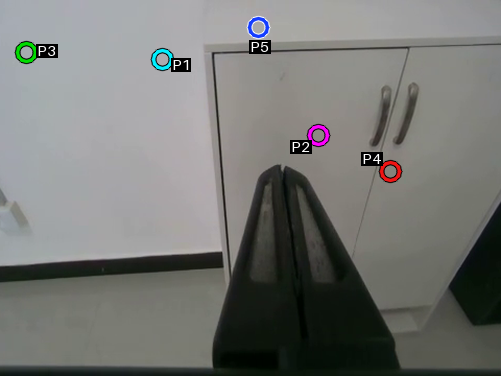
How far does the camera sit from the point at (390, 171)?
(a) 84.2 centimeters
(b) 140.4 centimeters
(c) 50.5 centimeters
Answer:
c
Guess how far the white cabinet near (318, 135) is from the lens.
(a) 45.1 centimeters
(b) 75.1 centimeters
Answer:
a
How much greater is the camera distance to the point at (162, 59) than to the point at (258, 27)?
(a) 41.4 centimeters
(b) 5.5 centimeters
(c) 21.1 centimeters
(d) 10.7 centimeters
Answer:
c
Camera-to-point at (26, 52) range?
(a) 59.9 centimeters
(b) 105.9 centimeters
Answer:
a
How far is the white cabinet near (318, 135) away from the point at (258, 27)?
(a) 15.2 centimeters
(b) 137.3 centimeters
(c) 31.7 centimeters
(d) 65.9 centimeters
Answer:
a
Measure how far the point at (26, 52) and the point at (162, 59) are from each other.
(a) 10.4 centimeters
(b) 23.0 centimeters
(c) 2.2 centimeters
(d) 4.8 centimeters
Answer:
b
